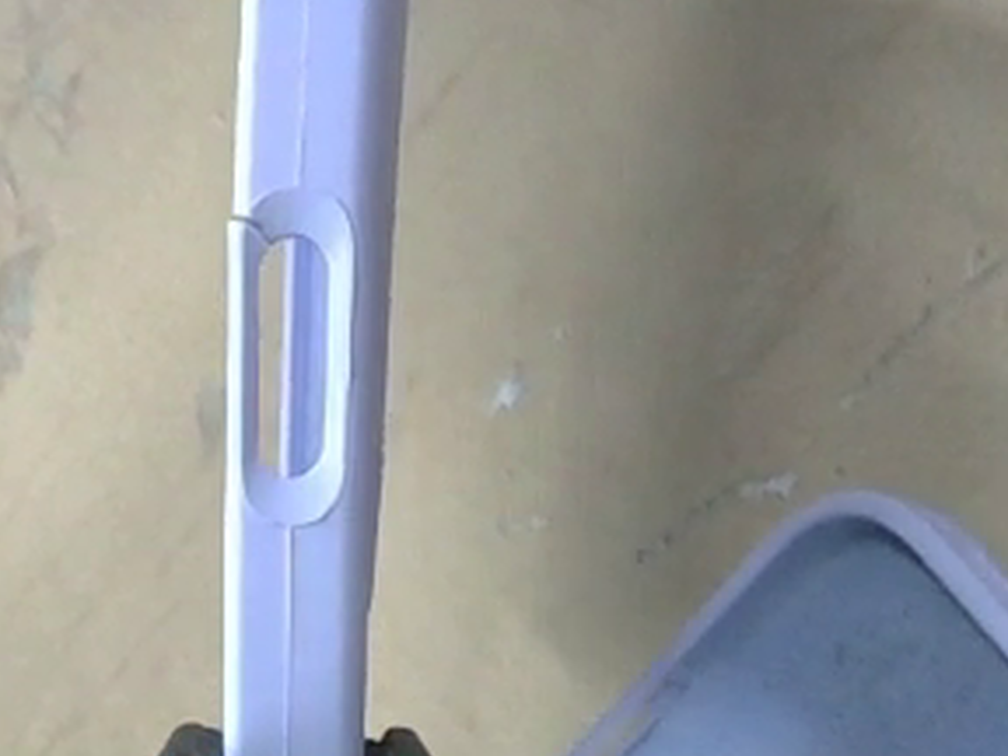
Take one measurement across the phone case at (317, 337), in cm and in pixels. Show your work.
True size ~ 1.3 cm
Edge pixels: (230, 333), (387, 341)
Size in the image = sqrt((387 - 230)**2 + (341 - 333)**2) = 157 px
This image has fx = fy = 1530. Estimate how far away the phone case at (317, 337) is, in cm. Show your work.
Depth = focal length * true size / size in the image = 1530 * 1.3 / 157 = 12.7 cm
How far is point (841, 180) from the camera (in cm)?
19.2
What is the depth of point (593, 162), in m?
0.229
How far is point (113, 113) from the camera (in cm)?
36.2
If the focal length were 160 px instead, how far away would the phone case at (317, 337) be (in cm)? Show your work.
Depth = focal length * true size / size in the image = 160 * 1.3 / 157 = 1.3 cm
